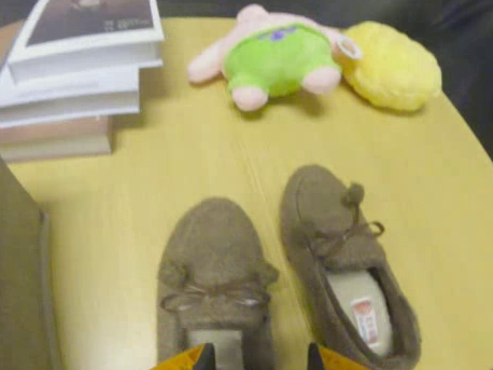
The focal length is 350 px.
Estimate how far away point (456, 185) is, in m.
0.49
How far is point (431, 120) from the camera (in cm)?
56.6
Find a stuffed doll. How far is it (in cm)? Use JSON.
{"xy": [272, 57], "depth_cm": 38.2}
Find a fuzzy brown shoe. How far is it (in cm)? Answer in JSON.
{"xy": [363, 313], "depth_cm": 26.4}
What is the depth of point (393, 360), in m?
0.23
